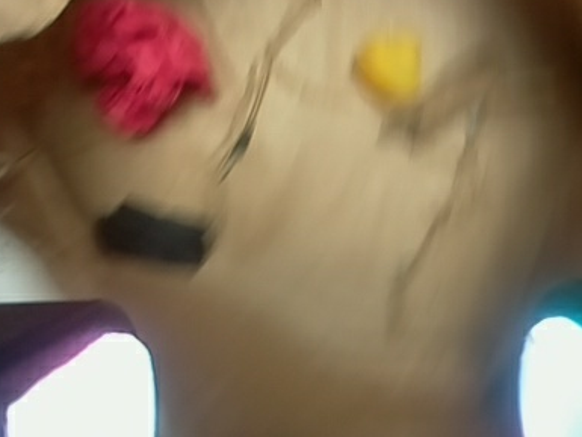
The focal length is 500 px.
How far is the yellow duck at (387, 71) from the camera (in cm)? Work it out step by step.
Real size ≈ 3.7 cm
Edge pixels: (387, 34), (387, 106)
Size in pixels = 106 − 34 = 72 px
Distance from the camera = focal length × real size ÷ size in pixels = 500 × 3.7 ÷ 72 = 25.7 cm
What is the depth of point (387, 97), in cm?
25.2
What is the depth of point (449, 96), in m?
0.26
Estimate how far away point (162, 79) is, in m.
0.20
